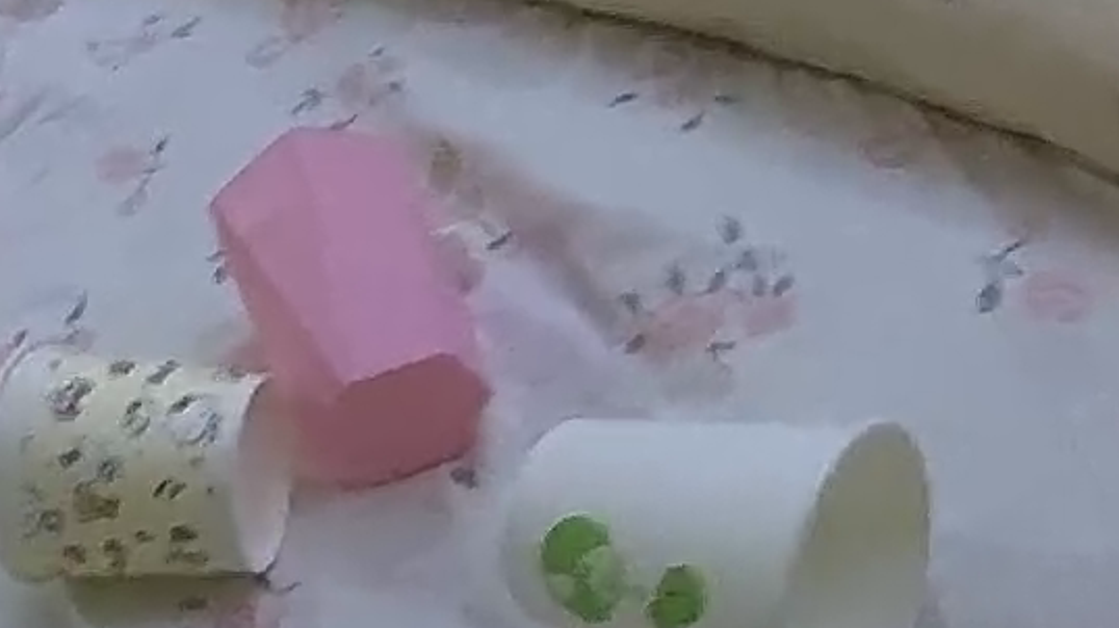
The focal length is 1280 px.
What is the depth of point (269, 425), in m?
0.342
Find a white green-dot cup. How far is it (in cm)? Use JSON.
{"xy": [739, 560], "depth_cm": 24.7}
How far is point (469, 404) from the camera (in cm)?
35.4
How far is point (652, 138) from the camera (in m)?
0.412
